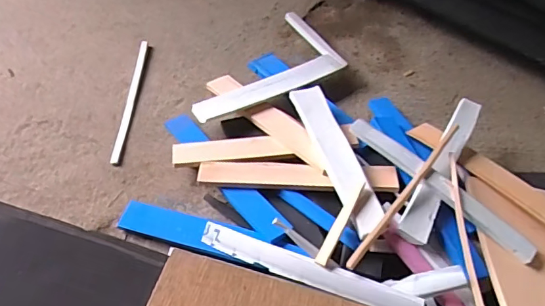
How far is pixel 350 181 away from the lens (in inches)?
24.59

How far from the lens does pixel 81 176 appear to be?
692 mm

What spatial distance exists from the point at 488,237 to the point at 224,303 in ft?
1.144

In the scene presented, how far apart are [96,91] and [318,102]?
38.8 centimetres

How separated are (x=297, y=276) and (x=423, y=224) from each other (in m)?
0.177

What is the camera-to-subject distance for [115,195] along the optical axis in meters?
0.677

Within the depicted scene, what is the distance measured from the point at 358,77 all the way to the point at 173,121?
358 millimetres

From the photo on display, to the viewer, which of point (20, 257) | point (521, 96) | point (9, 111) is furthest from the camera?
point (521, 96)

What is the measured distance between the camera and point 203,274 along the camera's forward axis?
1.788 feet

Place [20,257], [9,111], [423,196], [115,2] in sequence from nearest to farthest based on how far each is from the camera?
[20,257] < [423,196] < [9,111] < [115,2]

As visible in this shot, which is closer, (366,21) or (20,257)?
(20,257)

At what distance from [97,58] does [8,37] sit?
7.46 inches

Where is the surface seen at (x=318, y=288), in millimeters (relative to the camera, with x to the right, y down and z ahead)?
(56, 164, 557)

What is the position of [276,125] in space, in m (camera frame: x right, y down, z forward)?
(0.006, -0.045, 0.746)

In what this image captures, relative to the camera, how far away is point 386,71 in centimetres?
88.5

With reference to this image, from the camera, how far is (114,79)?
824 millimetres

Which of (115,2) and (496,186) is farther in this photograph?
(115,2)

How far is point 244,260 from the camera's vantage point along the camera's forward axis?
590 millimetres

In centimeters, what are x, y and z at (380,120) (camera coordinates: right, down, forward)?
(17.4, -5.2, 74.1)

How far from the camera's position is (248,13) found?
0.961 meters

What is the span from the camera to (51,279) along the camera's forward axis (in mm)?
534

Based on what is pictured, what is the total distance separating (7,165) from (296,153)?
43.7 centimetres
